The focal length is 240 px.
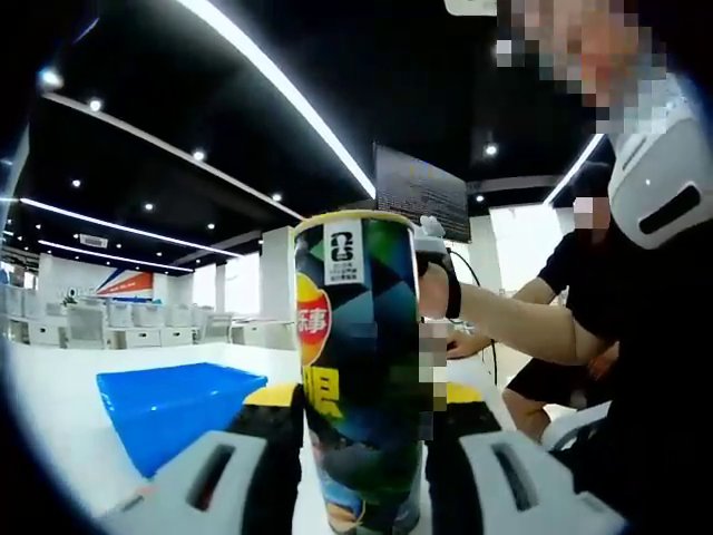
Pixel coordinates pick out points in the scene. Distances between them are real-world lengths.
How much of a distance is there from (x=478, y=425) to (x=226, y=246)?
6.489 m

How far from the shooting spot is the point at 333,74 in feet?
5.494

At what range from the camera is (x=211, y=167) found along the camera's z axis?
2304 mm

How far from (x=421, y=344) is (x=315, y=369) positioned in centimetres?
4.6

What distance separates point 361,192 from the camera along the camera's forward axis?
4.057 meters

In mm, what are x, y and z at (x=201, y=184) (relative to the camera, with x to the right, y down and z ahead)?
(-2599, -1394, 2909)

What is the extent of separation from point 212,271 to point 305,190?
4.486 meters

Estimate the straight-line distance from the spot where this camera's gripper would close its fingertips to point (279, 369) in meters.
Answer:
0.565

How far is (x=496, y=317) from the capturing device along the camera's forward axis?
0.326m

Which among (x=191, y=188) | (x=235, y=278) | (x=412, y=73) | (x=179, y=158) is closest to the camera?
(x=412, y=73)

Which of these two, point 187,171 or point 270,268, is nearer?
point 187,171

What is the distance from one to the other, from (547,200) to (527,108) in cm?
266.0

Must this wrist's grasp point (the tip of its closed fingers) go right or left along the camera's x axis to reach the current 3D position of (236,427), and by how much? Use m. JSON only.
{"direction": "left", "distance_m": 0.045}

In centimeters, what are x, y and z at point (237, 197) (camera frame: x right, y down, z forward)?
(-220.9, -129.7, 356.6)

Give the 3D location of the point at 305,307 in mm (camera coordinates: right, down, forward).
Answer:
(-25, 15, 98)

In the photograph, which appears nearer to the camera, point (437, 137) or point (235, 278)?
point (437, 137)

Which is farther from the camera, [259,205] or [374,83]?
[259,205]

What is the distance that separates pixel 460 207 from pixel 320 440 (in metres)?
1.245

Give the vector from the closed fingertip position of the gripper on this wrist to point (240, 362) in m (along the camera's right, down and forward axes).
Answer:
(-0.394, 0.242, 0.515)

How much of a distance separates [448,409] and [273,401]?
7.4 cm

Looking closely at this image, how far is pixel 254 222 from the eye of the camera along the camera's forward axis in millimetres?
4607

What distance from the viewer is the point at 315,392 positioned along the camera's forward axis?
0.093 metres

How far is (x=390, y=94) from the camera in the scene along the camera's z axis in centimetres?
199.7

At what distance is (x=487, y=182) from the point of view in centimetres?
379.6

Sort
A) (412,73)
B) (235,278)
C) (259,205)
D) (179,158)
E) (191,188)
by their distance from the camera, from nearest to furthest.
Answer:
1. (412,73)
2. (179,158)
3. (191,188)
4. (259,205)
5. (235,278)

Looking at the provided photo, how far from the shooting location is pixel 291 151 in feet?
9.049

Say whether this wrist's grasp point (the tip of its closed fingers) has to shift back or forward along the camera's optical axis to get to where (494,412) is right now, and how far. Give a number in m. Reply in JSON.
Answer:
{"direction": "forward", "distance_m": 0.115}
